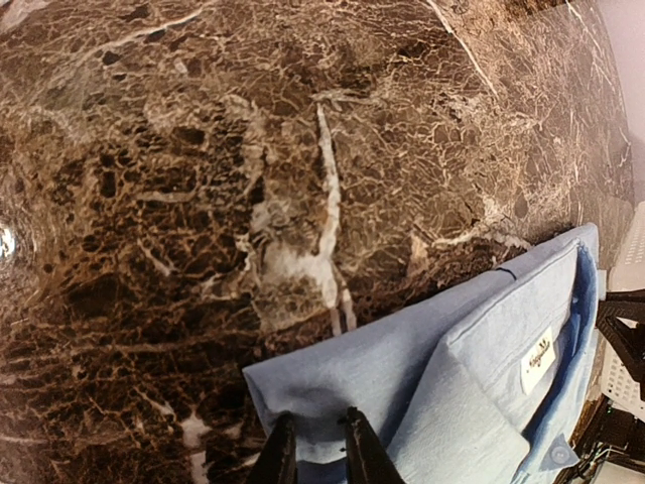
distance from camera to pixel <470, 151> in cm? -> about 13.2 cm
Checking: how far is pixel <357, 395> from my camera right now in cm? -> about 8.9 cm
What's the spatial distance between pixel <287, 339> and pixel <357, 395> in cm? -> about 2.5 cm
